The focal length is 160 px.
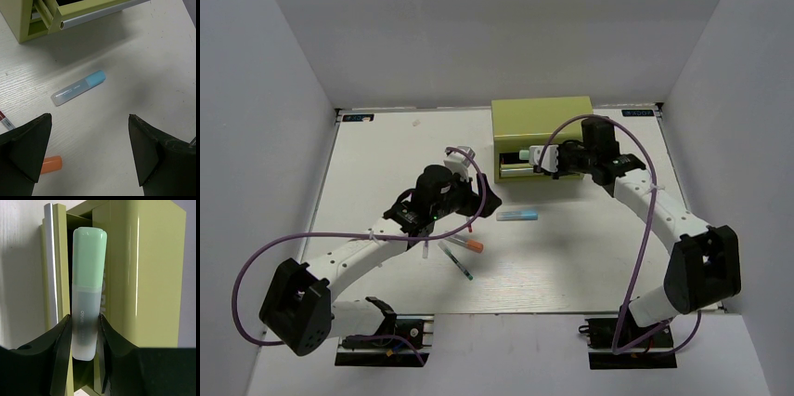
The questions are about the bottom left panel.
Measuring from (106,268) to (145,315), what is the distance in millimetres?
73

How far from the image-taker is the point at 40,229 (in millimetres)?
296

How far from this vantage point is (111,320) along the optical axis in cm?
19.2

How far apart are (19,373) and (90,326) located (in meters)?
0.09

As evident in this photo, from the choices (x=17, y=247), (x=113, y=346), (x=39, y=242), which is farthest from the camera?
(x=39, y=242)

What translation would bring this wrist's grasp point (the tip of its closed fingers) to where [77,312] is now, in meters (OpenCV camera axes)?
(-0.005, -0.007, -0.019)

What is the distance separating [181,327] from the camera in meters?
0.45

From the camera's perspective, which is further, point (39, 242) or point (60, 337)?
point (39, 242)

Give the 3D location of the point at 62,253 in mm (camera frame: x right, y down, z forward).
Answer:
(-39, -50, 177)

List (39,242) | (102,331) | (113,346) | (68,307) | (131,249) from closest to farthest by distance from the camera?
(113,346)
(102,331)
(131,249)
(68,307)
(39,242)

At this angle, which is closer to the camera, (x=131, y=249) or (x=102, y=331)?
(x=102, y=331)

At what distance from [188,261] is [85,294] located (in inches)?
15.67

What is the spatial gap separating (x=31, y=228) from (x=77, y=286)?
8.99 inches

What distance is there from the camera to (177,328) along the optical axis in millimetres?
267

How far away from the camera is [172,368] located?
0.103 feet

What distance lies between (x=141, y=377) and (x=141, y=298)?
0.15m

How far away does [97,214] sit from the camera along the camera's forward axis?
0.624 feet

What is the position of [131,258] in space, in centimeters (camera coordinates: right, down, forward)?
(3.5, -4.0, 16.7)

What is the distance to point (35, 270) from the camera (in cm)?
29.9

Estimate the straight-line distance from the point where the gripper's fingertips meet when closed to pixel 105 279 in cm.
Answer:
6.3

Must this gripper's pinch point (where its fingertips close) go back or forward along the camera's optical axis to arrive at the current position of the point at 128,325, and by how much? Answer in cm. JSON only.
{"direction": "forward", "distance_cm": 2.8}

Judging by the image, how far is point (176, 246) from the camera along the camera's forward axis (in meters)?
0.23

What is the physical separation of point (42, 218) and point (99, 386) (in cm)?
30.5

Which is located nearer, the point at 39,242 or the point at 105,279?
the point at 105,279

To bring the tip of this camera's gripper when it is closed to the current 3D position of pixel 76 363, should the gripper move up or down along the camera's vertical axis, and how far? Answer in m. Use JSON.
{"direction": "down", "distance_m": 0.097}

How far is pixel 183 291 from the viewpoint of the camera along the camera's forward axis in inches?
17.24

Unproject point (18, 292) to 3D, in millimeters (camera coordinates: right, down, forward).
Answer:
(-143, -9, 280)
